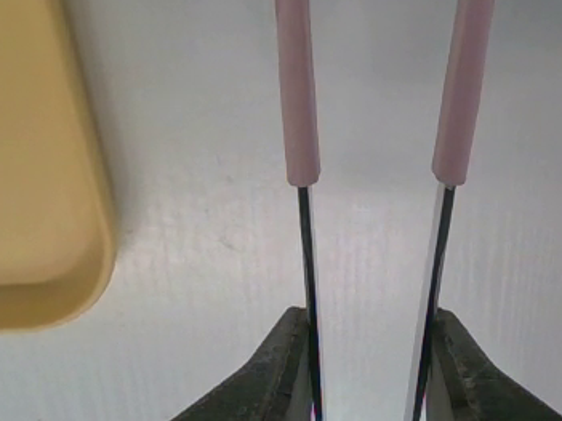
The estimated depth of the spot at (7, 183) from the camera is 21.0 cm.
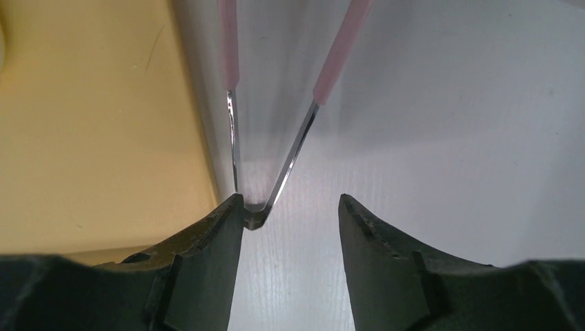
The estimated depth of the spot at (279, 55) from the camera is 14.3 cm.
